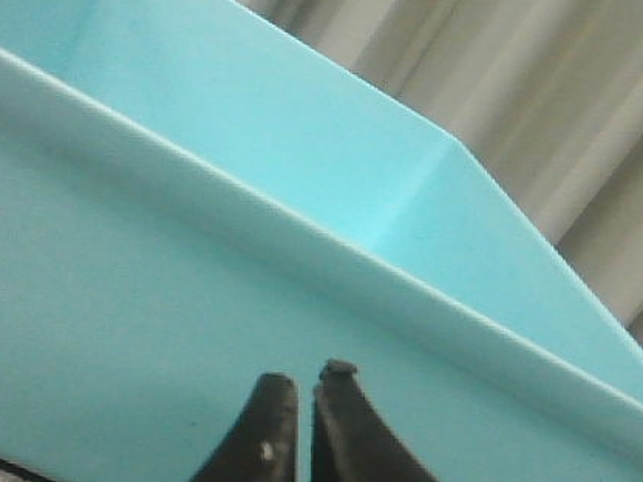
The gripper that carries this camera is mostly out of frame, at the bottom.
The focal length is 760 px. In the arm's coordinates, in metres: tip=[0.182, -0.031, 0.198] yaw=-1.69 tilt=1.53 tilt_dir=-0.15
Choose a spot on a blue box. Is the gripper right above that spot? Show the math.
Blue box: at (40, 264)
Going straight down, the gripper lands: below the image
Offset right in the image ≈ -0.050 m
Offset up in the image ≈ 0.064 m
Image right, in the arm's axes = (cos(yaw), sin(yaw)) = (cos(-1.69), sin(-1.69)) = (-0.119, -0.993)
Image up, in the arm's axes = (-sin(yaw), cos(yaw)) = (0.993, -0.119)
Move = offset right × image right + offset up × image up = -0.050 × (-0.119, -0.993) + 0.064 × (0.993, -0.119) = (0.070, 0.042) m
New position = tip + move = (0.182, -0.031) + (0.070, 0.042) = (0.252, 0.011) m
Distance to move = √(0.070² + 0.042²) = 0.082 m
Lined up (within 0.02 m)? 0.082 ≥ 0.02, so no
